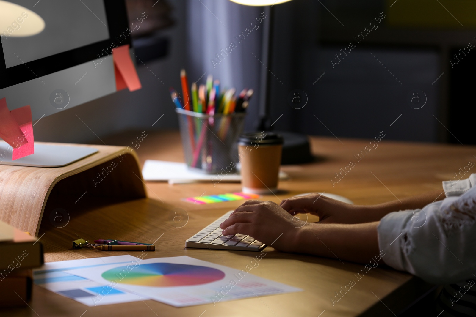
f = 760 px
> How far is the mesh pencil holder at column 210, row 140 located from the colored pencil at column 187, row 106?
0.080 meters
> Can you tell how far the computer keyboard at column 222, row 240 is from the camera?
1.042 meters
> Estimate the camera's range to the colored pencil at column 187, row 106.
1.438 meters
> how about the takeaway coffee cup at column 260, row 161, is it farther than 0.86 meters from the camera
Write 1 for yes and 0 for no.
1
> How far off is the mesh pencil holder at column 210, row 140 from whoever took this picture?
1.417 meters
